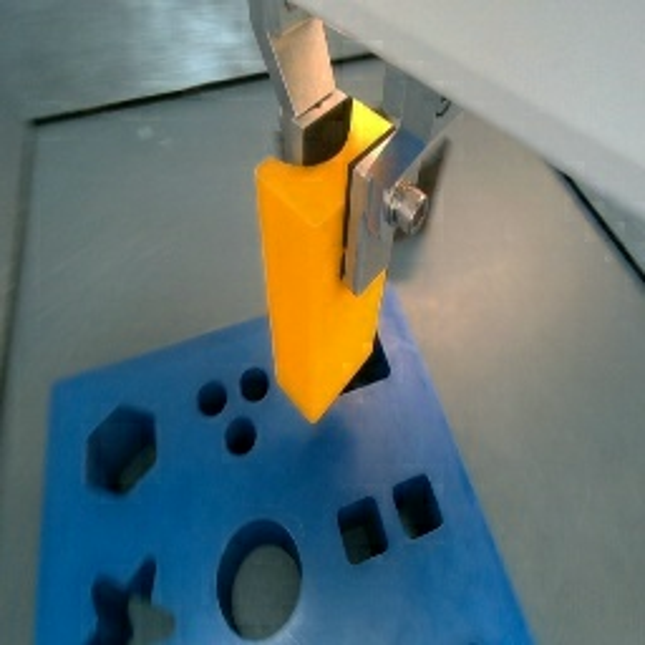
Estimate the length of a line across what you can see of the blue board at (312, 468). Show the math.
Real size ≈ 23.3 cm
Opposite edges: (49, 468), (462, 468)
Apparent size = 462 - 49 = 413 px
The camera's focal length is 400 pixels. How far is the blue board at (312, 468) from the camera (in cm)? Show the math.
Depth = focal length * real size / apparent size = 400 * 23.3 / 413 = 22.6 cm
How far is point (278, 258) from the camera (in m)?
0.141
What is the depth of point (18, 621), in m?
0.229
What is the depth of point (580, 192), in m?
0.404
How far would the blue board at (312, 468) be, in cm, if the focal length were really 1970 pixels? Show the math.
Depth = focal length * real size / apparent size = 1970 * 23.3 / 413 = 111.1 cm
